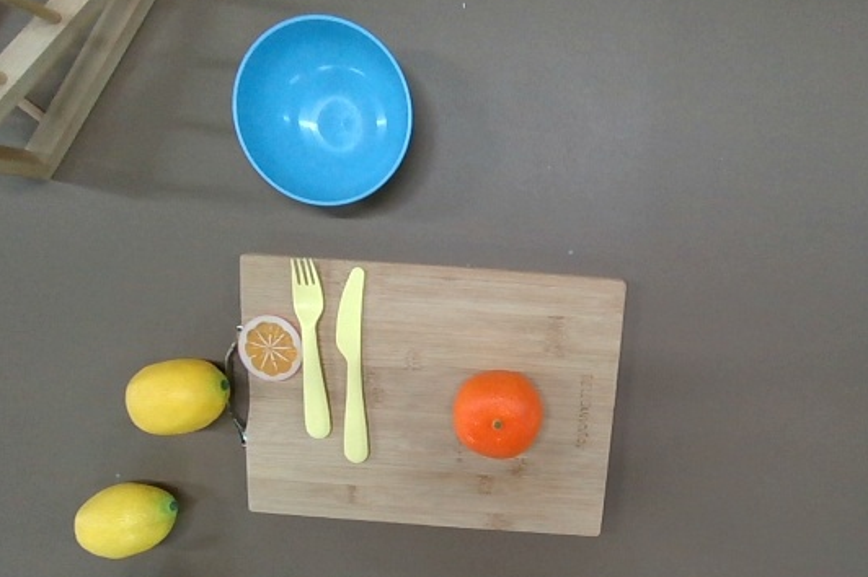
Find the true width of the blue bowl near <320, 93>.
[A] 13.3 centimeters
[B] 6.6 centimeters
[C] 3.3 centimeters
A
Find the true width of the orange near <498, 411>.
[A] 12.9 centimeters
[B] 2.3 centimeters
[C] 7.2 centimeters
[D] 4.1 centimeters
C
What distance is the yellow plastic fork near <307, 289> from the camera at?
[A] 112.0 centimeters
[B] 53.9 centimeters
B
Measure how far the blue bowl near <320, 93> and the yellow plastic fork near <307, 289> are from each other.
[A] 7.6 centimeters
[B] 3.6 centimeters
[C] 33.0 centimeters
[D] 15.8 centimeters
D
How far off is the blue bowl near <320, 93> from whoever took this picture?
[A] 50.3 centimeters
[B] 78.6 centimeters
A
